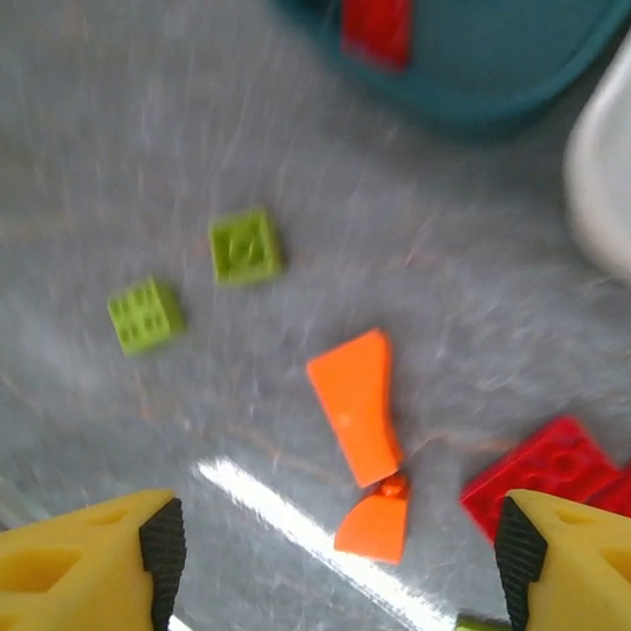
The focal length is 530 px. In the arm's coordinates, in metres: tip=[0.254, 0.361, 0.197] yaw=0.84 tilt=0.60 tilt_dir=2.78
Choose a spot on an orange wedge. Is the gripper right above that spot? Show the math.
Orange wedge: pixel (359, 402)
Spot straight below the gripper: (424, 419)
Error right in the picture ≈ -0.028 m
Error up in the picture ≈ 0.010 m
Picture right, in the arm's axes = (cos(yaw), sin(yaw)) = (cos(0.84), sin(0.84)) = (0.667, 0.745)
Picture up, in the arm's axes = (-sin(yaw), cos(yaw)) = (-0.745, 0.667)
Move = error right * picture right + error up * picture up = -0.028 * (0.667, 0.745) + 0.010 * (-0.745, 0.667) = (-0.026, -0.014) m
Target = tip + move = (0.254, 0.361) + (-0.026, -0.014) = (0.228, 0.347) m
Distance to move = sqrt((-0.026)^2 + (-0.014)^2) = 0.030 m
Lined up (within 0.02 m)? 0.030 >= 0.02, so no
